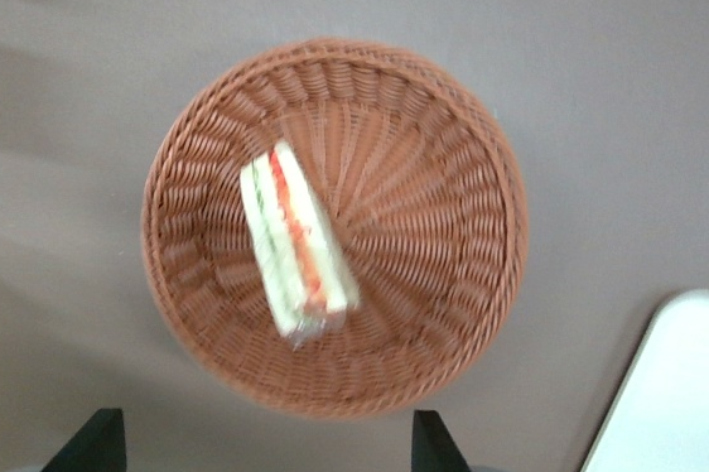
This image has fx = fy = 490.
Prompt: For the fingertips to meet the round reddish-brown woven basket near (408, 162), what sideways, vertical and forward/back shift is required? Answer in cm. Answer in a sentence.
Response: You'd move 9.3 cm to the right, 9.1 cm up and 24.6 cm forward.

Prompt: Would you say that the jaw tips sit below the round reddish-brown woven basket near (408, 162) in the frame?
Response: Yes.

